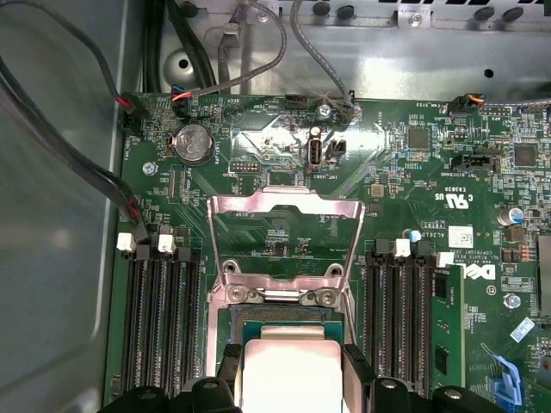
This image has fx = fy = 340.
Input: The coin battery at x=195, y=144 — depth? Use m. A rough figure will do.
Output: 0.18 m
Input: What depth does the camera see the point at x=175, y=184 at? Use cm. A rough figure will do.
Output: 19 cm
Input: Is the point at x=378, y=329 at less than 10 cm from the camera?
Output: no
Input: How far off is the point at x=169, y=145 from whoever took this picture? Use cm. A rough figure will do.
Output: 18 cm
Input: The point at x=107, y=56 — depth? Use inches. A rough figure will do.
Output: 7 in
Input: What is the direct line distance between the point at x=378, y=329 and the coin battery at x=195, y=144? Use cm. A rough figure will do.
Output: 14 cm
